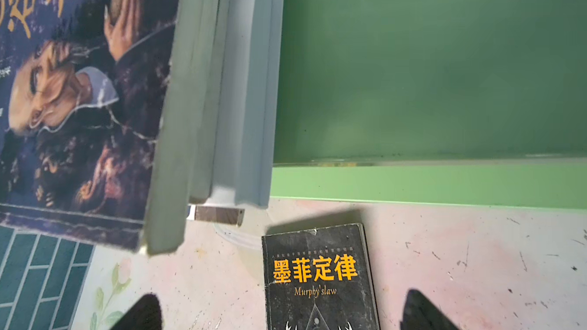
Going sideways, which direction moves the gripper away from the black book: right or left?
Options: left | right
Answer: left
To get to the purple cover at (42,159), what vertical direction in the photo does the black book need to move in?
Options: down | up
Answer: up
Suppose the gripper extends 10 cm forward. Do the fingertips end up short of the point level with the black book?
Options: No | Yes
Answer: Yes
Is advancing the gripper 10 cm too little to take its fingertips up to the purple cover at (42,159)?
Options: Yes | No
Answer: No
Going by the photo, to move the black book to where the purple cover at (42,159) is, would you go right or left?
Options: right | left
Answer: left
